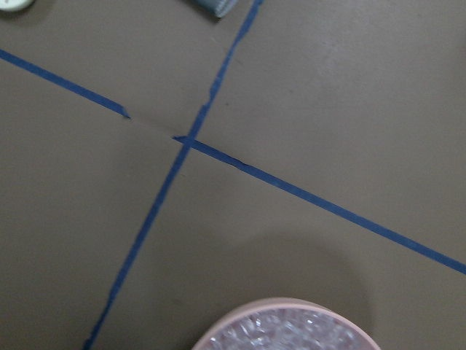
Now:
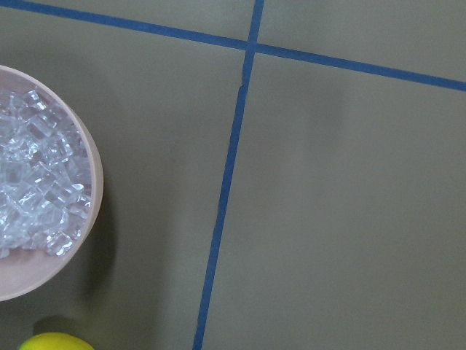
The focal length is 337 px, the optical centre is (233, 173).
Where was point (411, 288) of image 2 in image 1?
out of view
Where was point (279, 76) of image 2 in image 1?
[456, 287]
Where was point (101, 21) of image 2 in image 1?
[307, 194]
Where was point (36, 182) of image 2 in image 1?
out of view
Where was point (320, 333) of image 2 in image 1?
out of view
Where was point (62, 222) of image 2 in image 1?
out of view
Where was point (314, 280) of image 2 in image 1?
out of view
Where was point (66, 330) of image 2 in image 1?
out of view
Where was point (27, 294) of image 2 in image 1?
out of view
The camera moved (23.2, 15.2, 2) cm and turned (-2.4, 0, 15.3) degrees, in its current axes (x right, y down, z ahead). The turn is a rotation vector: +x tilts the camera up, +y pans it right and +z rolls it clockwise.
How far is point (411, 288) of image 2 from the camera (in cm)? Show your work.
In image 1: out of view, so can't triangulate
Estimated depth ≈ 38.6 cm
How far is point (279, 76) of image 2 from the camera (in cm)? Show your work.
In image 1: (456, 287)
Lens distortion: small
Corrected for the turn = (456, 287) rotated by (2.4, 0, -15.3) degrees = (474, 210)
Disparity in x = 474 − 279 = 195 px
Pixels from centre = 474 − 233 = 241 px
Depth = (focal length × move right − pixels from centre × move ahead) ÷ disparity = (337 × 23.2 − 241 × 2) ÷ 195 = (7818.4 − 482) ÷ 195 = 7336.4 ÷ 195 = 37.6 cm
